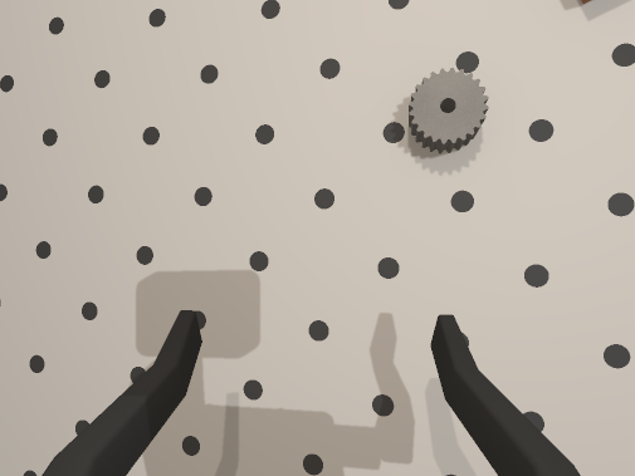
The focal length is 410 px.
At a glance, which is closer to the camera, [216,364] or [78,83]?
[216,364]

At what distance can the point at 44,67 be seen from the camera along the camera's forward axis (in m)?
0.25

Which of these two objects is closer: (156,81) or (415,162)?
(415,162)

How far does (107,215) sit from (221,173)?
7.4 cm

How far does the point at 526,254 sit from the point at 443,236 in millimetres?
38

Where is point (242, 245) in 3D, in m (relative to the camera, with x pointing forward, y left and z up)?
(0.221, 0.040, -0.004)

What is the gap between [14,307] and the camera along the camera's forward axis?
25.0cm

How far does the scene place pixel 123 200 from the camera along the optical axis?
23.7 cm

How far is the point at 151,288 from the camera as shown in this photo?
23.2 cm

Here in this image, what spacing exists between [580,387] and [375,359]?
0.09 metres

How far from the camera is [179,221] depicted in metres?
0.23

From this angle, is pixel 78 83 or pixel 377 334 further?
pixel 78 83

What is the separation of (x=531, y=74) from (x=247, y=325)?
186 millimetres

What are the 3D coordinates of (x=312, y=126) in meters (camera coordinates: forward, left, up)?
(0.215, 0.003, 0.058)

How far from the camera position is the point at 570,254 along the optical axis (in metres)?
0.19

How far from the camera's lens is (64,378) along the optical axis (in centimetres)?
24.1

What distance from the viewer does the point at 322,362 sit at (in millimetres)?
210
